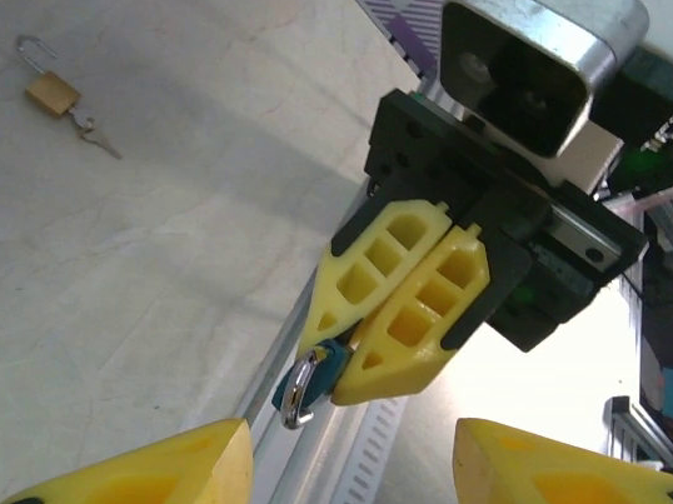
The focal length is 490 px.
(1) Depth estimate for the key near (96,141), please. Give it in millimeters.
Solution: Its depth is about 345 millimeters.
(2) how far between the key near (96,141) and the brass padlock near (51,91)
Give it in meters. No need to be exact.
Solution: approx 0.04 meters
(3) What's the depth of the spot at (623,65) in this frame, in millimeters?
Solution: 108 millimeters, roughly.
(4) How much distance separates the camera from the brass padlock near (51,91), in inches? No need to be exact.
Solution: The depth is 13 inches.
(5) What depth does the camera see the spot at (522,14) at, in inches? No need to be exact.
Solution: 4 inches or so.
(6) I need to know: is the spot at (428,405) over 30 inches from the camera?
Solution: No.
